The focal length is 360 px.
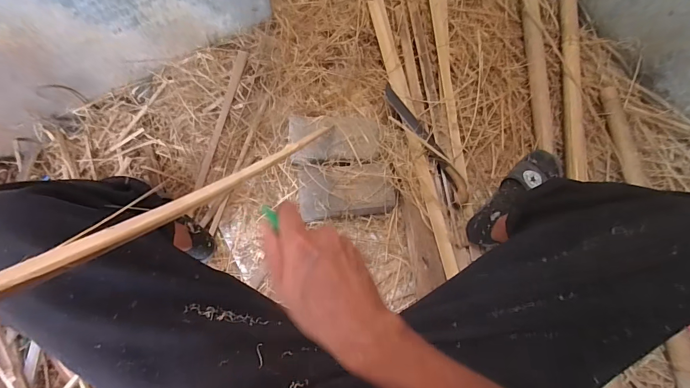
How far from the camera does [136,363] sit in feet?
1.106

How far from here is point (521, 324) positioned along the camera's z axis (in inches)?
14.69

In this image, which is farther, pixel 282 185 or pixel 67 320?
pixel 282 185

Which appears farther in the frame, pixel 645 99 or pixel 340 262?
pixel 645 99

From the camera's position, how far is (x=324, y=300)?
0.872 ft

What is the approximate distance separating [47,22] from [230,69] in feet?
1.166

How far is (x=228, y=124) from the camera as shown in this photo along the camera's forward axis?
87.4cm

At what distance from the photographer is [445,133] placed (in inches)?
33.76

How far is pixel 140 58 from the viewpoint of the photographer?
83.6 centimetres

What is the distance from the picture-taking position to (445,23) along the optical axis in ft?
3.084

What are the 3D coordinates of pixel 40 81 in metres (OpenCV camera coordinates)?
(-0.644, -0.240, 0.762)

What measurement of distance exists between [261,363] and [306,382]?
2.03 inches

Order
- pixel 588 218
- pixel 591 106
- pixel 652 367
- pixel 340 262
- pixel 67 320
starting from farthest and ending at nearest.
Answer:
1. pixel 591 106
2. pixel 652 367
3. pixel 588 218
4. pixel 67 320
5. pixel 340 262

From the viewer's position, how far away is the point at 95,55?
77.9cm

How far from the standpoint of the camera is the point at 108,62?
31.72 inches

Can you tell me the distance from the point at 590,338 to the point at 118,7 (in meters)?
0.931

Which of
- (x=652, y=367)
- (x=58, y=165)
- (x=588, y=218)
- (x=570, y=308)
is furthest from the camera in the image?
(x=58, y=165)

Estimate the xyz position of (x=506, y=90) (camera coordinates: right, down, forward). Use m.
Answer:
(0.406, -0.262, 0.904)

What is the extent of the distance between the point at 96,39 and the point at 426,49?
2.428 ft

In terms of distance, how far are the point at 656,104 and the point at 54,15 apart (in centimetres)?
133.4

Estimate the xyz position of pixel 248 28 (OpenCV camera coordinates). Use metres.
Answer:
(-0.238, -0.409, 0.889)

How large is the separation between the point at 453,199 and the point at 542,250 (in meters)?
0.404
